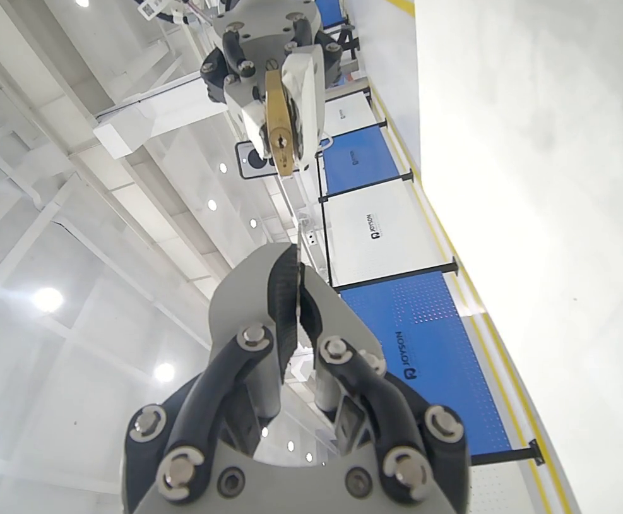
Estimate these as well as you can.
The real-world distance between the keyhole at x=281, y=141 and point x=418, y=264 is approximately 2.77 m.
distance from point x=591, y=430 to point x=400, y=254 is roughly 2.65 m
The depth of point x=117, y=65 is 3.69 m.
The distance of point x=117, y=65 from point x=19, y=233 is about 2.67 m.
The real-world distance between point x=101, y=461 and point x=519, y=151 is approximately 3.44 m.
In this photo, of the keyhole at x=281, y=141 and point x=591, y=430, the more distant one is point x=591, y=430.
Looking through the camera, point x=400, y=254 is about 2.85 m away.
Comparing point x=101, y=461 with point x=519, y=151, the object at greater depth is point x=101, y=461.
